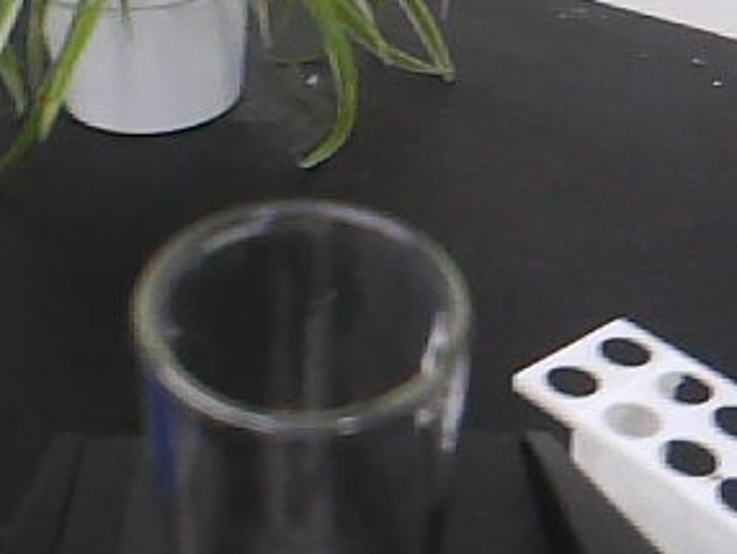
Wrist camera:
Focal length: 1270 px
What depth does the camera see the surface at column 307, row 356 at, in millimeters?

111 millimeters.

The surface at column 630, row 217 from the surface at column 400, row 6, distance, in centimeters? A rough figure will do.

35 centimeters.

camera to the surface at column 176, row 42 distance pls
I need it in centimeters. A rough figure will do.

88 centimeters.

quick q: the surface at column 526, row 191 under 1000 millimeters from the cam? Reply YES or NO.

YES.

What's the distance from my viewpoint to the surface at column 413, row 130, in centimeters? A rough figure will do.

93 centimeters.

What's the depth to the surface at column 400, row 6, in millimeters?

1090 millimeters.

